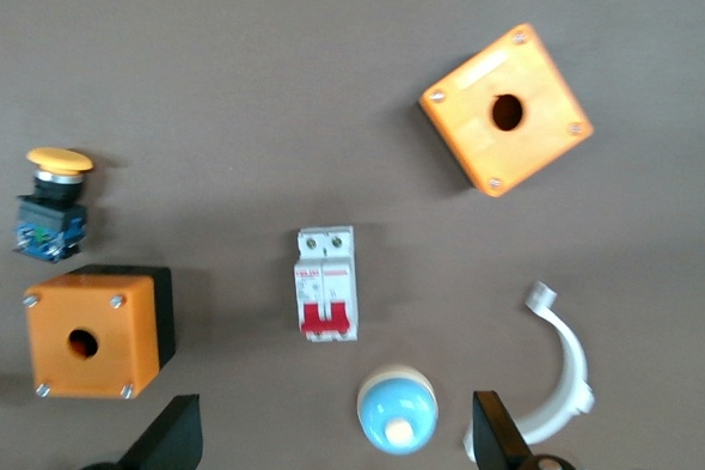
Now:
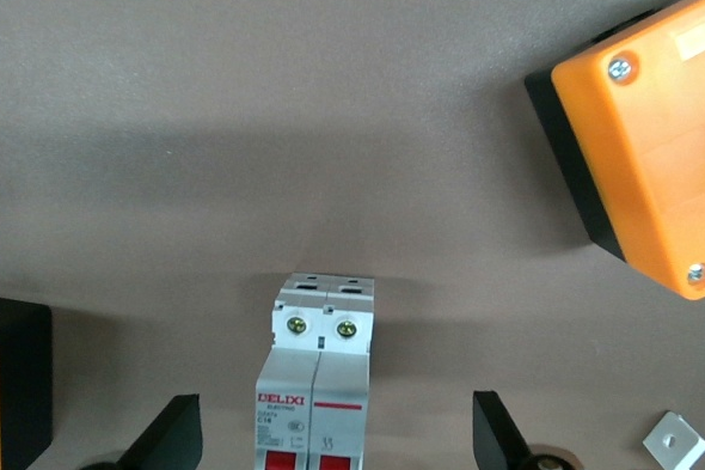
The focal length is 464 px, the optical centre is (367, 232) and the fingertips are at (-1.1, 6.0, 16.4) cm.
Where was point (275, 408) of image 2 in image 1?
[305, 280]
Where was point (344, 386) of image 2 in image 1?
[338, 263]
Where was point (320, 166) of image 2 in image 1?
[314, 165]
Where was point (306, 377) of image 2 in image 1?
[318, 263]
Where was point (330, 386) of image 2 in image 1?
[330, 265]
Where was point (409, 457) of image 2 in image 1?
[389, 334]
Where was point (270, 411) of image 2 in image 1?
[303, 282]
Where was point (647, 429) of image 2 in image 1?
[525, 294]
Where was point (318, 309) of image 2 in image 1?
[321, 234]
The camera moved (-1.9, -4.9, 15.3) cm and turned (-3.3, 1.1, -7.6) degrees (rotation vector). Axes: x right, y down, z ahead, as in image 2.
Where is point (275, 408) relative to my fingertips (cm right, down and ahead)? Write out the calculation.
Match in image 1: (305, 280)
Lens distortion: small
With the camera's turn undone = (305, 280) rotated by (3.3, -1.1, 7.6) degrees = (292, 244)
Disparity in y = 244 - 408 = -164 px
Pixels from centre = 244 - 232 = 12 px
Depth = (focal length * move down - pixels from centre * move ahead) / disparity = (464 * (-4.9) - 12 * 15.3) / (-164) = (-2273.6 - 183.6) / (-164) = -2457.2 / (-164) = 15.0 cm
Right of the camera = (x - centre x) * depth / focal length = (275 - 367) * 15.0 / 464 = -3.0 cm
Down from the camera = (y - centre y) * depth / focal length = (408 - 232) * 15.0 / 464 = 5.7 cm
From the fingertips = (right, down, depth) - fingertips = (-3.0, 5.7, 15.0) - (-1.1, 6.0, 16.4) = (-1.9, -0.3, -1.4) cm
Would the fingertips close on that exact spot? yes
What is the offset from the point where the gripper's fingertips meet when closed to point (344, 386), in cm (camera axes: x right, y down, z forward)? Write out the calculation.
Match in image 1: (338, 263)
Lens distortion: small
With the camera's turn undone = (338, 263) rotated by (3.3, -1.1, 7.6) degrees = (327, 232)
Disparity in y = 232 - 386 = -154 px
Pixels from centre = 232 - 232 = 0 px
Depth = (focal length * move down - pixels from centre * move ahead) / disparity = (464 * (-4.9) - 0 * 15.3) / (-154) = (-2273.6 - 0) / (-154) = -2273.6 / (-154) = 14.8 cm
Right of the camera = (x - centre x) * depth / focal length = (344 - 367) * 14.8 / 464 = -0.7 cm
Down from the camera = (y - centre y) * depth / focal length = (386 - 232) * 14.8 / 464 = 4.9 cm
From the fingertips = (right, down, depth) - fingertips = (-0.7, 4.9, 14.8) - (-1.1, 6.0, 16.4) = (0.4, -1.1, -1.6) cm
Would the fingertips close on that exact spot? maybe
